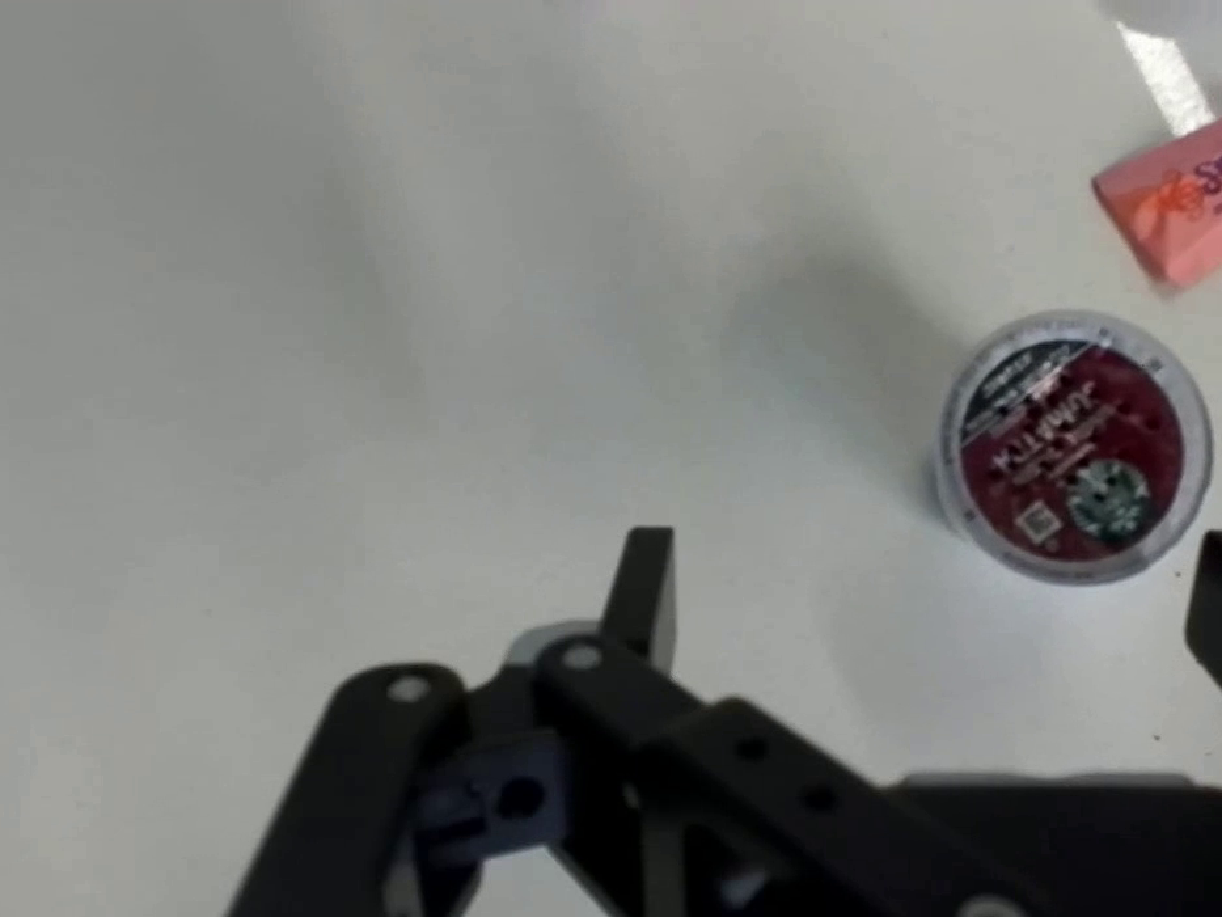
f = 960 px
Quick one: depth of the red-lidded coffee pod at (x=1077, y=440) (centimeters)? 17.8 cm
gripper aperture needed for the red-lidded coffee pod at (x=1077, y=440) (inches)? 1.9 in
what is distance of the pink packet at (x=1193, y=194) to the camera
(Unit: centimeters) 22.0 cm
